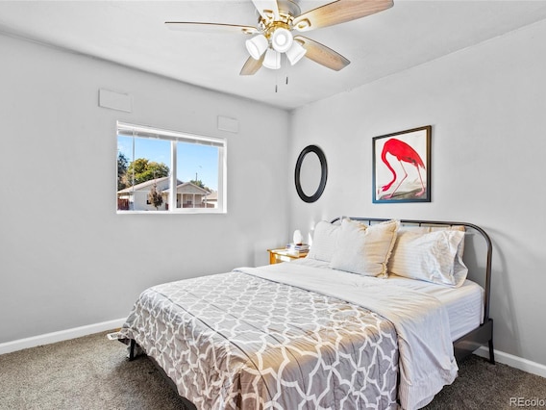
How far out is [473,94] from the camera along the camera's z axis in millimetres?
2695

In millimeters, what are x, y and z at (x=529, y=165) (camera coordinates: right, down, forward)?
(1876, -293, 2403)

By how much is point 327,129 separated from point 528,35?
6.51ft

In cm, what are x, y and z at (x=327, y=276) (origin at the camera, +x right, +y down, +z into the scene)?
(44, 58, 260)

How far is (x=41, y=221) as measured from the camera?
2646mm

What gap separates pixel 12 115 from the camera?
2521mm

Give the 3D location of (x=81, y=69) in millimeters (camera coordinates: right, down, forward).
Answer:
(-1719, -1210, 2822)

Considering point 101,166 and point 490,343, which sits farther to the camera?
point 101,166

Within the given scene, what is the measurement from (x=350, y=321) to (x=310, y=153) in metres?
2.81

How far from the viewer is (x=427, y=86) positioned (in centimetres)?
299

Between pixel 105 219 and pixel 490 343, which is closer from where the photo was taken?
pixel 490 343

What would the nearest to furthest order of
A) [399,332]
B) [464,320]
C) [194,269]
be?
[399,332]
[464,320]
[194,269]

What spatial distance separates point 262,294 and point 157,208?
6.04ft

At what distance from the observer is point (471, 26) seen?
2.41 meters

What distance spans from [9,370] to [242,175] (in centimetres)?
279

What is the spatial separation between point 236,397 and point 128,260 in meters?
2.26

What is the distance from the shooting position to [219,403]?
1.31 meters

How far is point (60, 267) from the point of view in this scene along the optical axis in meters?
2.73

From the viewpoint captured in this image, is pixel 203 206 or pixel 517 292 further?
pixel 203 206

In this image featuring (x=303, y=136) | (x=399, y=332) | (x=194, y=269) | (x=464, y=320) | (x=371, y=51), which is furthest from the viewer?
(x=303, y=136)

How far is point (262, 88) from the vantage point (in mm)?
3594

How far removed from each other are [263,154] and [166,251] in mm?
1756

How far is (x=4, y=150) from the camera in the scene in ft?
8.15
